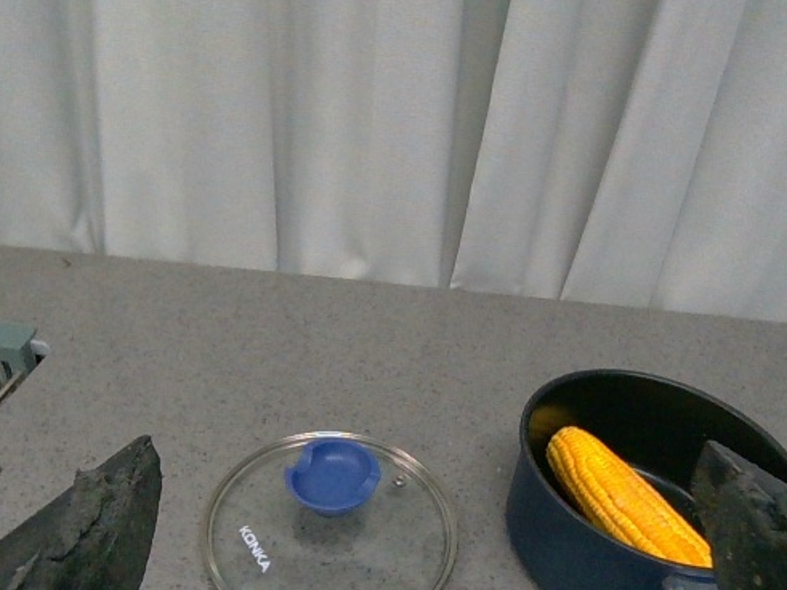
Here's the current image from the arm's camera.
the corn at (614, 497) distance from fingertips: 13.0 inches.
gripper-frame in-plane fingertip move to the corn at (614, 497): Right: 5.7 inches, down: 8.2 inches.
